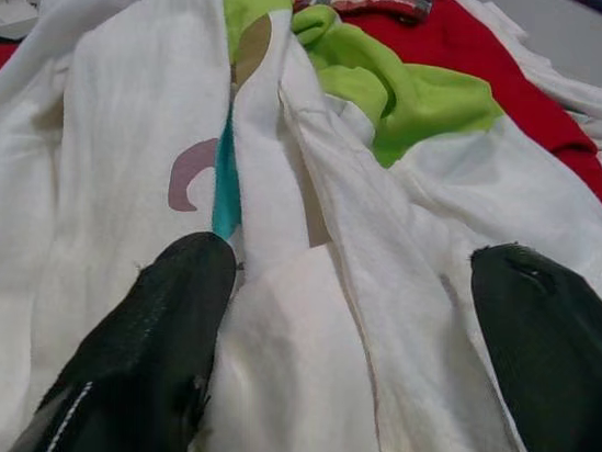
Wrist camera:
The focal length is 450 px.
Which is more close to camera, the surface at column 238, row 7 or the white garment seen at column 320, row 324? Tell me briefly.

Closer: the white garment seen at column 320, row 324

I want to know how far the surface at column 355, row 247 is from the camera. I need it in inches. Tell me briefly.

Approximately 3.9 inches.

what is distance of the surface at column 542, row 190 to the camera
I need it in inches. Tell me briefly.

Roughly 5.9 inches from the viewpoint.

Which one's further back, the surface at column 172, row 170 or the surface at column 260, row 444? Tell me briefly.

The more distant is the surface at column 172, row 170.

